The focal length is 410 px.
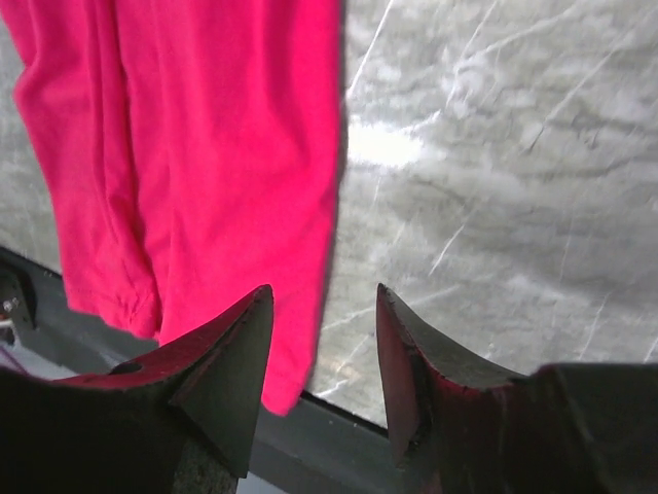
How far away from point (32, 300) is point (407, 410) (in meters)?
0.44

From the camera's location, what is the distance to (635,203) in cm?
14.9

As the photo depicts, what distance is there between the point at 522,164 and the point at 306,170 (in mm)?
95

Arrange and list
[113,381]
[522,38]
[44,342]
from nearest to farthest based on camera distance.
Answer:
[113,381] → [522,38] → [44,342]

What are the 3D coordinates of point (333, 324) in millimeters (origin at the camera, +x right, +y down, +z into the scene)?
(-2, 47, 239)

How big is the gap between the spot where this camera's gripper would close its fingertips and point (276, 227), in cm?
7.4

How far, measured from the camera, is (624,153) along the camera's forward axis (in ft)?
0.47

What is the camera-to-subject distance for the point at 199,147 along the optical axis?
0.21 metres

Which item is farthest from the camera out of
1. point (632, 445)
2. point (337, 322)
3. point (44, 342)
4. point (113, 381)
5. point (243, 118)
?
point (44, 342)

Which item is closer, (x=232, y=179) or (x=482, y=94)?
(x=482, y=94)

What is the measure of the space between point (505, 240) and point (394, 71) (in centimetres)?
8.6

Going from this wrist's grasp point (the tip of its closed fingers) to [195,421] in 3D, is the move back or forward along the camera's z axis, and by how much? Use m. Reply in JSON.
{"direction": "back", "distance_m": 0.078}

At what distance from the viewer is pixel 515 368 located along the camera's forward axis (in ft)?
0.65

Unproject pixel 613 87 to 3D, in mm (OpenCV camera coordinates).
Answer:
(95, -54, 138)

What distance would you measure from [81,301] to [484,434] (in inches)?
14.11

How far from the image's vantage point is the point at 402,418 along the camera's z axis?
0.282 feet

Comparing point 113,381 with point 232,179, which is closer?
point 113,381

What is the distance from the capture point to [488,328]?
0.643ft

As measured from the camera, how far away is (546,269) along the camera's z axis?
0.17 meters

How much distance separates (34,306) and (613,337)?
47.1 centimetres

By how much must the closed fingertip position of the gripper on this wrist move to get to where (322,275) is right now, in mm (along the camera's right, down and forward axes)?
(-3, -2, 70)

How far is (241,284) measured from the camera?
0.782 ft

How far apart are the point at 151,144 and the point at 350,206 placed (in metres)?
0.12

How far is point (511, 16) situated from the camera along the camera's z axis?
0.14m

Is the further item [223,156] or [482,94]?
[223,156]

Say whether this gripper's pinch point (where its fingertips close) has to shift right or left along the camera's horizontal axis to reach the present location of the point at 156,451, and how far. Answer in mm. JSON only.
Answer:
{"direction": "left", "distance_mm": 22}

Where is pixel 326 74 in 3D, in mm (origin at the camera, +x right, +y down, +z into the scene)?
(-4, -72, 171)
